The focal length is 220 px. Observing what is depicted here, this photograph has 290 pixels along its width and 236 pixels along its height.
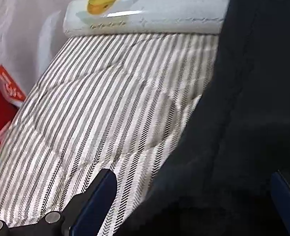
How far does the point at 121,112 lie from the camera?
0.622 feet

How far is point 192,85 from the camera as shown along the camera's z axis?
0.192m

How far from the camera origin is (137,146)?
167 mm

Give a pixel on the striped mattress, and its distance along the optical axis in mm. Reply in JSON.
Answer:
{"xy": [111, 107], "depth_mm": 195}

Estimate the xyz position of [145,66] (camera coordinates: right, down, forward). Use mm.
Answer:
(0, -51, 219)

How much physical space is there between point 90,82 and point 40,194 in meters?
0.118

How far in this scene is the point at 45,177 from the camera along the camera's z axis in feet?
0.547

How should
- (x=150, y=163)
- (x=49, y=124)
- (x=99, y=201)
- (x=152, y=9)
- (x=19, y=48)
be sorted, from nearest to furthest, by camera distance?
1. (x=99, y=201)
2. (x=150, y=163)
3. (x=49, y=124)
4. (x=152, y=9)
5. (x=19, y=48)

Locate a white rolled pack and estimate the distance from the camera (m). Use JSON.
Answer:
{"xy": [143, 17], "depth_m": 0.235}

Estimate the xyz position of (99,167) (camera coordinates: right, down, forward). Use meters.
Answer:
(-0.035, 0.037, 0.163)

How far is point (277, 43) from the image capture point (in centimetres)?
13.7

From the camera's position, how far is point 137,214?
11.1 centimetres

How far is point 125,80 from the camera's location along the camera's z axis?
0.212 metres

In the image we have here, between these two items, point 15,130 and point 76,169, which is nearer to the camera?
point 76,169

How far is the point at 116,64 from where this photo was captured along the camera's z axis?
23.0 cm

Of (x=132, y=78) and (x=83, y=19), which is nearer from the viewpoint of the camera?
(x=132, y=78)

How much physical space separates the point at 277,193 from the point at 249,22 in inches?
5.33

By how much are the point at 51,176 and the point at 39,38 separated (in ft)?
0.794
